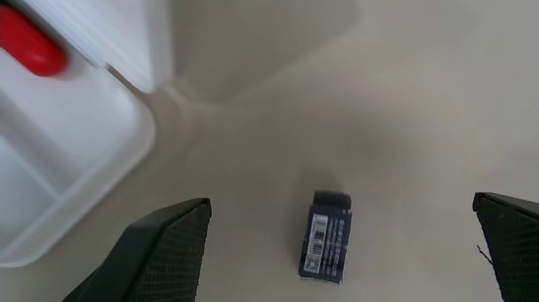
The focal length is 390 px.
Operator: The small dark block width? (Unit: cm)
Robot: Around 1.5 cm, I'd say.
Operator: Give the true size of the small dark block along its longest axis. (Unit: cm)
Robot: Roughly 3.3 cm at its longest.
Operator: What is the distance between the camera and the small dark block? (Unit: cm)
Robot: 14.2 cm from the camera.
